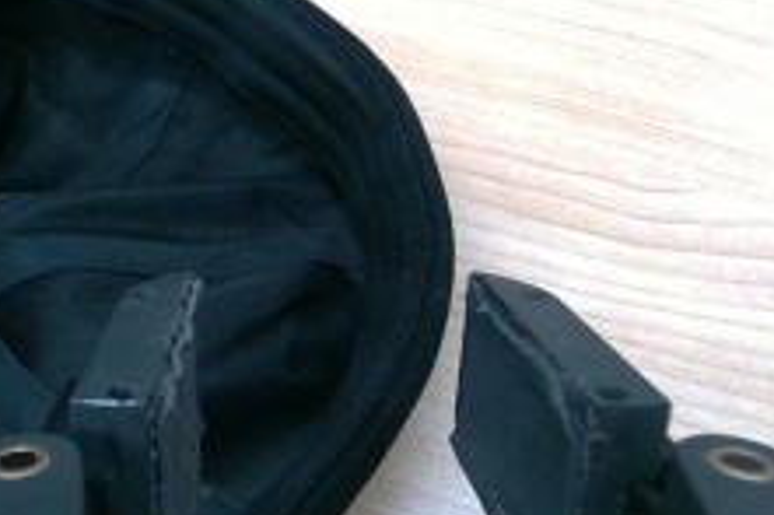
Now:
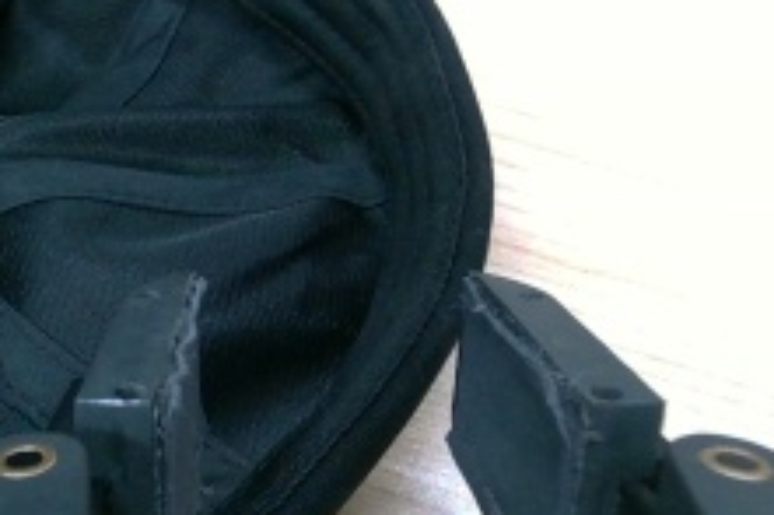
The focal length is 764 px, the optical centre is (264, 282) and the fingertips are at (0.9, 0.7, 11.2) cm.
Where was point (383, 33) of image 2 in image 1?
[356, 112]
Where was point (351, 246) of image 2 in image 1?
[333, 306]
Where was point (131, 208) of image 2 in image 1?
[132, 276]
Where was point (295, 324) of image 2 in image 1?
[282, 379]
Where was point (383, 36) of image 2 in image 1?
[356, 115]
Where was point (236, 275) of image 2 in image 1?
[228, 333]
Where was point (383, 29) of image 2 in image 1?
[356, 109]
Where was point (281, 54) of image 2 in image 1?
[267, 129]
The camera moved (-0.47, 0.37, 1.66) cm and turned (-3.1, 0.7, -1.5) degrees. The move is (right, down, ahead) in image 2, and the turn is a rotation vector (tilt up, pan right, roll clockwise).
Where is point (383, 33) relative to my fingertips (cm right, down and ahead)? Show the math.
Same point in image 1: (356, 112)
Lens distortion: small
Corrected for the turn = (356, 112) rotated by (3.1, -0.7, 1.5) degrees = (353, 71)
Parallax in y = 71 - 33 = 38 px
Pixels from centre = 71 - 282 = -211 px
Depth = (focal length · move down - pixels from centre · move ahead) / parallax = (764 · 0.37 - (-211) · 1.66) / 38 = (282.68 - (-350.26)) / 38 = 632.94 / 38 = 16.7 cm
Right of the camera = (x - centre x) · depth / focal length = (383 - 264) · 16.7 / 764 = 2.6 cm
Down from the camera = (y - centre y) · depth / focal length = (33 - 282) · 16.7 / 764 = -5.4 cm
Offset = (right, down, depth) - fingertips = (2.6, -5.4, 16.7) - (0.9, 0.7, 11.2) = (1.7, -6.1, 5.5) cm
If I closed now, would that point be between the fingertips? no
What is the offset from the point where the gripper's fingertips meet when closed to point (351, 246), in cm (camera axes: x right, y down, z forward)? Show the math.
Same point in image 1: (333, 306)
Lens distortion: small
Corrected for the turn = (333, 306) rotated by (3.1, -0.7, 1.5) degrees = (323, 266)
Parallax in x = 323 - 351 = -28 px
Pixels from centre = 323 - 264 = 59 px
Depth = (focal length · move right - pixels from centre · move ahead) / parallax = (764 · (-0.47) - 59 · 1.66) / (-28) = (-359.08 - 97.94) / (-28) = -457.02 / (-28) = 16.3 cm
Right of the camera = (x - centre x) · depth / focal length = (351 - 264) · 16.3 / 764 = 1.9 cm
Down from the camera = (y - centre y) · depth / focal length = (246 - 282) · 16.3 / 764 = -0.8 cm
Offset = (right, down, depth) - fingertips = (1.9, -0.8, 16.3) - (0.9, 0.7, 11.2) = (1.0, -1.5, 5.1) cm
If I closed now, would that point be between the fingertips? no
